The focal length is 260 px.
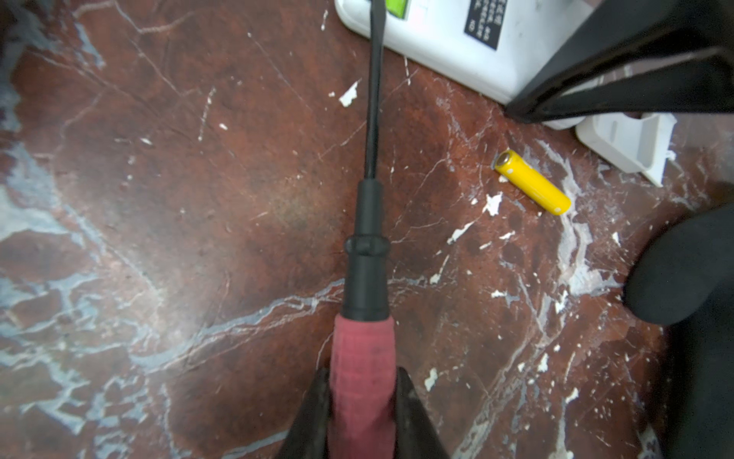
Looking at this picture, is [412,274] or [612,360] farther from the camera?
[612,360]

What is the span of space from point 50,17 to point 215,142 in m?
0.054

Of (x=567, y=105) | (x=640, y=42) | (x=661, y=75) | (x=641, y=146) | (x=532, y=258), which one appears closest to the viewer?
(x=640, y=42)

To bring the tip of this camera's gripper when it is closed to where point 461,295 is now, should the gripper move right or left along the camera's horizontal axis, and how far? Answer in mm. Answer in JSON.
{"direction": "right", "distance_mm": 49}

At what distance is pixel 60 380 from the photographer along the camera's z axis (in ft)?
0.247

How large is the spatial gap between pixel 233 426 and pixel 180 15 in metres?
0.133

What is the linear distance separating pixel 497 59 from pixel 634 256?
149 millimetres

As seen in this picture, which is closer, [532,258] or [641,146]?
[532,258]

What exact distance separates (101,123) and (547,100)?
6.32 inches

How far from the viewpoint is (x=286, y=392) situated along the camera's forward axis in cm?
9.4

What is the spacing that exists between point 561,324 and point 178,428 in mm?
177

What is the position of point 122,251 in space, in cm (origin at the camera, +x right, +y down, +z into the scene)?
(-7.4, 0.6, 8.1)

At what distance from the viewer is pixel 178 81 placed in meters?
0.087

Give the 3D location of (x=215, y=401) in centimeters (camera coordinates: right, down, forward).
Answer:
(-4.8, 5.4, 8.7)

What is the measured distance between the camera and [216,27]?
9.2 centimetres

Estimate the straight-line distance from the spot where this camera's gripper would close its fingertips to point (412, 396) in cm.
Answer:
2.5

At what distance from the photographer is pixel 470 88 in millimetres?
125

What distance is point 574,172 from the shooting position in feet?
0.481

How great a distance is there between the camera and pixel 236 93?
0.093 m

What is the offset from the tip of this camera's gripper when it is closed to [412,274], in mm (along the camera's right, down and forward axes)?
(25, -33, 18)

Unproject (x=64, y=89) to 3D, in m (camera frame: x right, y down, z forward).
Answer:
(-0.088, -0.040, 0.078)

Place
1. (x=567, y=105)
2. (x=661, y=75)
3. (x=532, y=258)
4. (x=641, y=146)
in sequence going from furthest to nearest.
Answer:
(x=641, y=146)
(x=532, y=258)
(x=567, y=105)
(x=661, y=75)

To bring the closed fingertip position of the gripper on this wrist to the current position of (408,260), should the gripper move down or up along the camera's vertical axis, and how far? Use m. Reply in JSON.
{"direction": "up", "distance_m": 0.039}

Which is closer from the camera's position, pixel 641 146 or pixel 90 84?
pixel 90 84

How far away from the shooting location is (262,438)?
0.299ft

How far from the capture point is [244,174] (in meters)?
0.093
